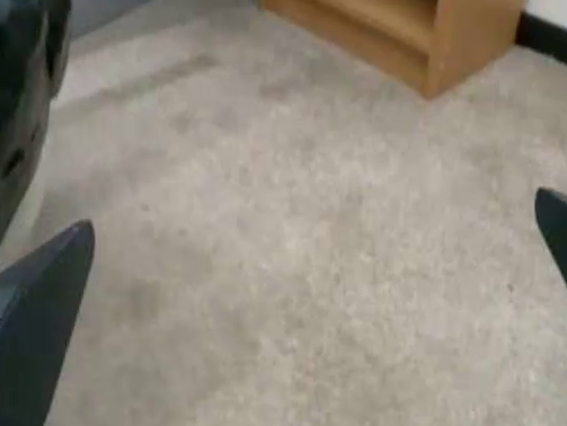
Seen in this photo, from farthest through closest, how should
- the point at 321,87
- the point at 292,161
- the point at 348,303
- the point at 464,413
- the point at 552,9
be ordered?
the point at 552,9 → the point at 321,87 → the point at 292,161 → the point at 348,303 → the point at 464,413

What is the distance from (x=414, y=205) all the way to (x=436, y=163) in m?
0.094

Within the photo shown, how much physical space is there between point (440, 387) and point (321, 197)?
239 mm

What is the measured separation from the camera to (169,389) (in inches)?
18.61

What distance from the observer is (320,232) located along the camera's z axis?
63.2 cm

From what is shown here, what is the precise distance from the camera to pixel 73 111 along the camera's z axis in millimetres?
761

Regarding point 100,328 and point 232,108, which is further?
point 232,108

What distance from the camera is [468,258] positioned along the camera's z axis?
2.047 feet

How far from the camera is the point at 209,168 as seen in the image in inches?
27.49

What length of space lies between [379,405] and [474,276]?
18.8 centimetres

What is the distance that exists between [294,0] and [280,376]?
2.227 ft

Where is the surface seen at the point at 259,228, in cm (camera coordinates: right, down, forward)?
(-2.7, 1.2, 62.8)

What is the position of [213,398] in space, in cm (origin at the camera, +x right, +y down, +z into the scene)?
(-5.9, 11.6, 47.2)

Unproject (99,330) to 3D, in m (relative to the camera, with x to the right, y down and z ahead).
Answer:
(-0.168, 0.080, 0.508)

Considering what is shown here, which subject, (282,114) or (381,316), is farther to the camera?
(282,114)

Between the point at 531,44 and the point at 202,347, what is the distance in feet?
2.759

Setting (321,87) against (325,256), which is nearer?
(325,256)

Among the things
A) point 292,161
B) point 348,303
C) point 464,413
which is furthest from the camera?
point 292,161

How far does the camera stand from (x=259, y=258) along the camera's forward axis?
59.3 cm

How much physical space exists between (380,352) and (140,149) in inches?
14.53

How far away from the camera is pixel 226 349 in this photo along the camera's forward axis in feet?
1.666

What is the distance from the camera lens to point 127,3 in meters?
1.003

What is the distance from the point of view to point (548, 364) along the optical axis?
1.741ft
